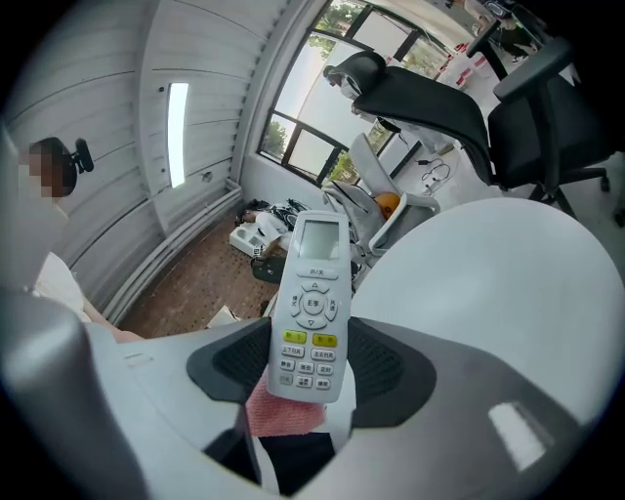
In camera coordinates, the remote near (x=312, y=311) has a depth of 3.7 inches.
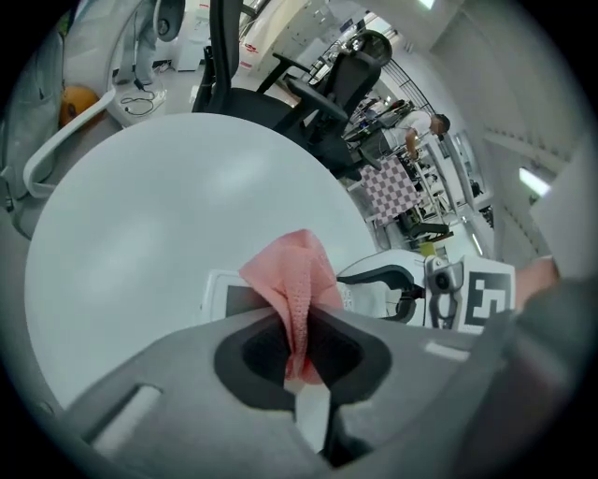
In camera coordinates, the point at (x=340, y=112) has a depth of 15.3 inches.
